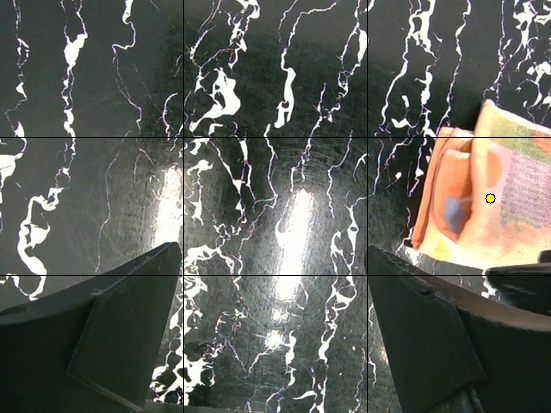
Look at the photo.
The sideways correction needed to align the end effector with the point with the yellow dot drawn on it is 19.2 cm right.
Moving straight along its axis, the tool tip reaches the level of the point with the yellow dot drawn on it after 11.9 cm.
